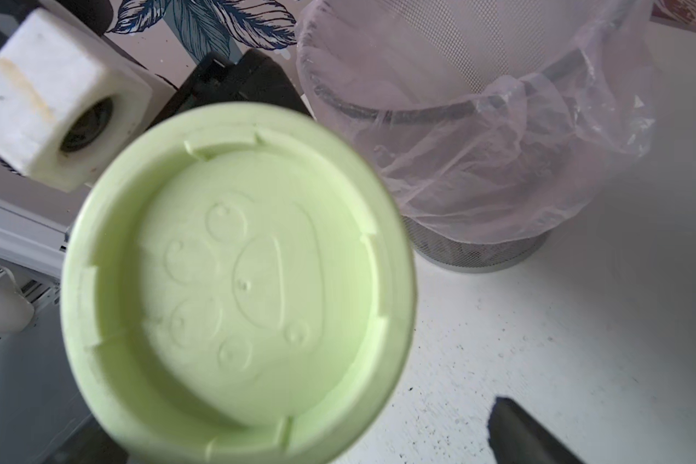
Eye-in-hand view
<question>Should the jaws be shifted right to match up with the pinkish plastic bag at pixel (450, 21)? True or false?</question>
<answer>true</answer>
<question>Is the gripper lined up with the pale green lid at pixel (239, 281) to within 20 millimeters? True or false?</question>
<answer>false</answer>
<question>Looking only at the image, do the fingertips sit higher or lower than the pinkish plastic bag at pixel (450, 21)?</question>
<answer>lower</answer>
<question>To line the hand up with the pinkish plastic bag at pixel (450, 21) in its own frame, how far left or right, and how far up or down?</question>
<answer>right 6 inches, up 3 inches</answer>
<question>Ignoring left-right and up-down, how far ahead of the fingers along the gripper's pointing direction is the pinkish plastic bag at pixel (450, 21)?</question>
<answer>15 inches</answer>
